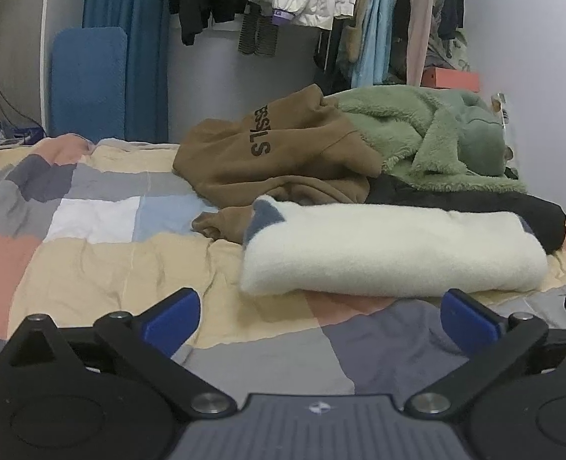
Say the depth of the surface at (88, 20). In m, please. Answer: 1.81 m
What's nearer the camera in this picture, the surface at (408, 41) or the surface at (188, 117)? Answer: The surface at (408, 41)
I'd like the distance from the camera to the surface at (139, 85). In m, please. Answer: 2.10 m
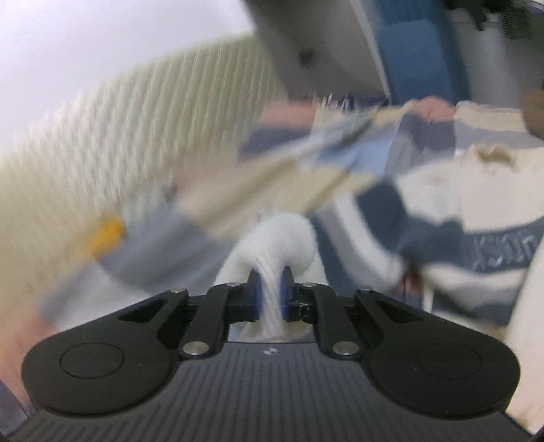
Say the depth of the surface at (71, 84). In m, please. Answer: 0.57 m
What's nearer the camera in this picture, the surface at (227, 248) or the surface at (90, 74)? Answer: The surface at (227, 248)
I'd like the distance from the camera to the surface at (394, 124). In m, please. Answer: 0.64 m
